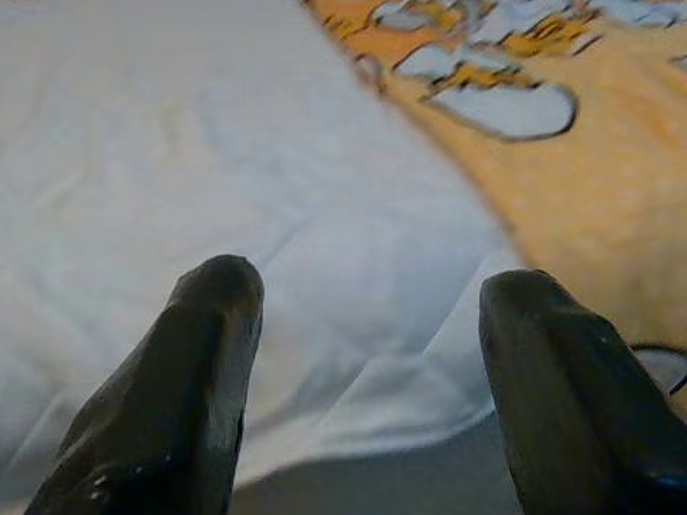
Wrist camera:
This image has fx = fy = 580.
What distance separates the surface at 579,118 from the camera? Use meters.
Approximately 0.515m.

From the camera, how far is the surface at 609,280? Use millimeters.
Approximately 411mm.

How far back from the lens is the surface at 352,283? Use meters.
Approximately 0.389m.

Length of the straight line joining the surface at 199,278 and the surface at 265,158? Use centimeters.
Approximately 41.9cm.

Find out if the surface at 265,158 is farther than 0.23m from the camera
Yes.

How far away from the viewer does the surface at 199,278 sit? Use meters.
Approximately 0.095m.

